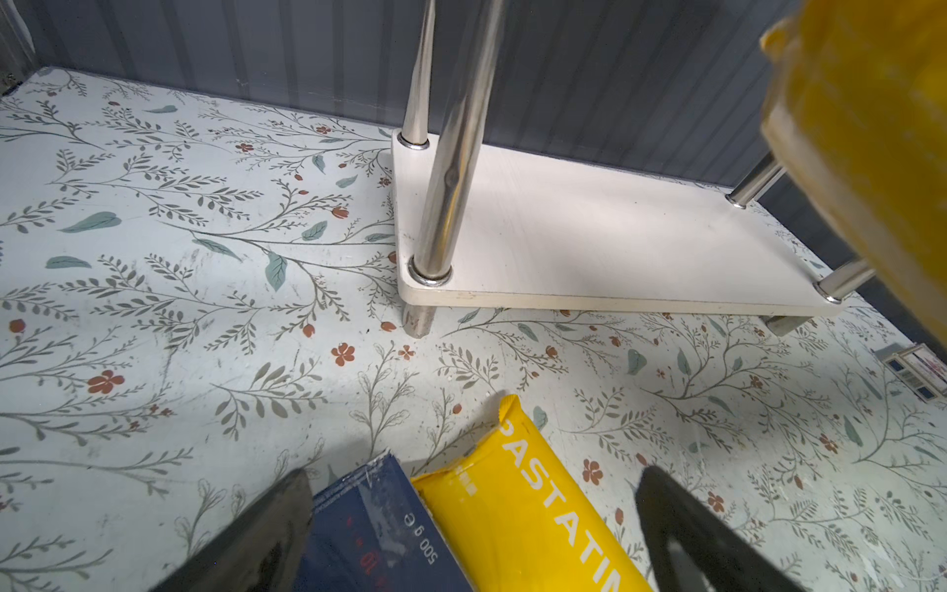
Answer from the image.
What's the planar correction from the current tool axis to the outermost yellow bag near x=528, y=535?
The move is 3.1 cm to the right and 10.4 cm down.
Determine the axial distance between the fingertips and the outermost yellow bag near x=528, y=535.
About 4.7 cm along the axis.
